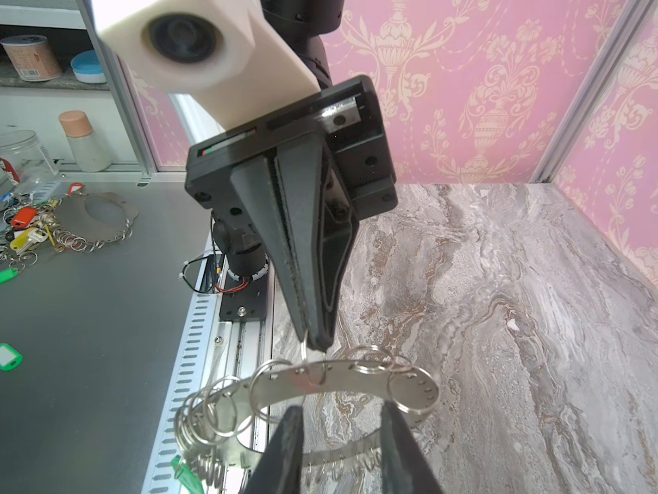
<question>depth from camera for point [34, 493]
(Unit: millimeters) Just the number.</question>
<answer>341</answer>
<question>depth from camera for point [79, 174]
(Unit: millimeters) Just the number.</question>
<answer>720</answer>
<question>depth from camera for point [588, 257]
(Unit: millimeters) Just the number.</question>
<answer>619</answer>
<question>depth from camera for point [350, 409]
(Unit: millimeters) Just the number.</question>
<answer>407</answer>
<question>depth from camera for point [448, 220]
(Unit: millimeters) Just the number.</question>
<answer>678</answer>
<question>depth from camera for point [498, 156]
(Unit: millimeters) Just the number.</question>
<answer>813</answer>
